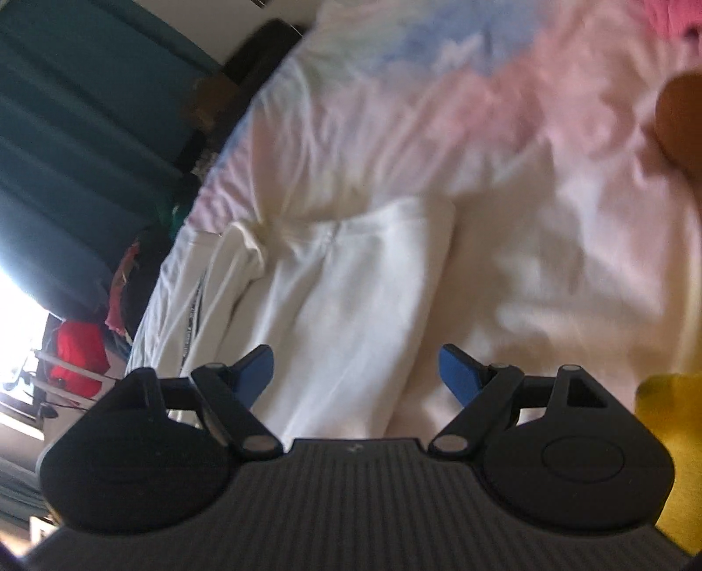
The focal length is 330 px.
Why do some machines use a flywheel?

A flywheel stores rotational energy and helps keep the machine's speed steady.

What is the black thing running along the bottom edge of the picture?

The gripper, with two jaws

Answer this for the image: the point at 267,273 closer to the camera than the white sweatpants at 351,299? True or false?

False.

So how far away from us is the point at 307,151 in this picture?

Maybe 414mm.

Please report the distance between the lens and the point at 324,420.

195mm from the camera.

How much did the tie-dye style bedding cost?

Can't tell its price from a photo.

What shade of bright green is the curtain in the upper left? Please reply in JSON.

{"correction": "The curtain isn't bright green", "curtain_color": "dark blue-teal"}

